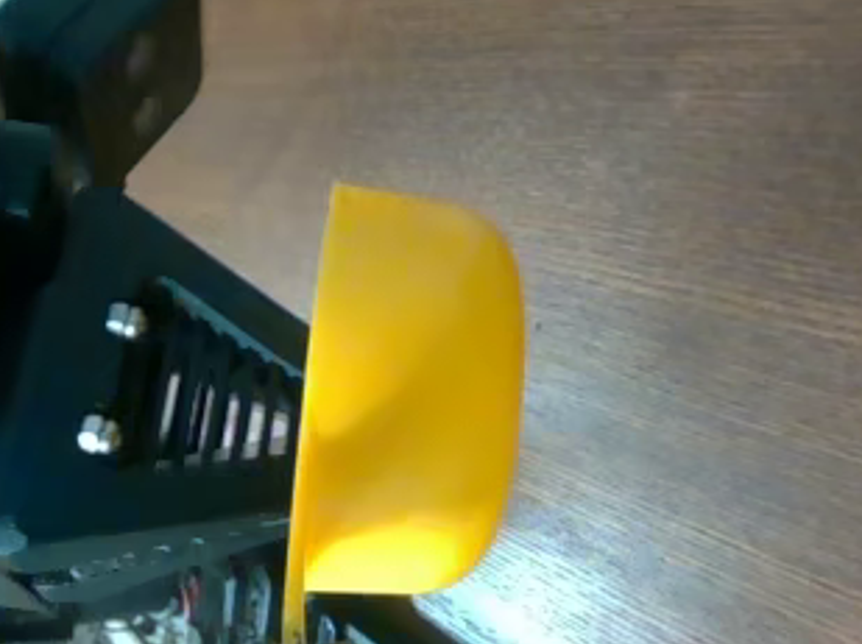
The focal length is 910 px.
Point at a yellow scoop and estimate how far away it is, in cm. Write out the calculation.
Pixel: (414, 358)
Opposite edges: (393, 591), (432, 203)
Apparent span = sqrt((432 - 393)**2 + (591 - 203)**2) = 390 px
Actual span ~ 5.3 cm
Depth = focal length * actual span / apparent span = 910 * 5.3 / 390 = 12.4 cm
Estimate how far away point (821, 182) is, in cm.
23.1
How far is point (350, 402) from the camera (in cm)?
11.2
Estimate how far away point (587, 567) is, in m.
0.295
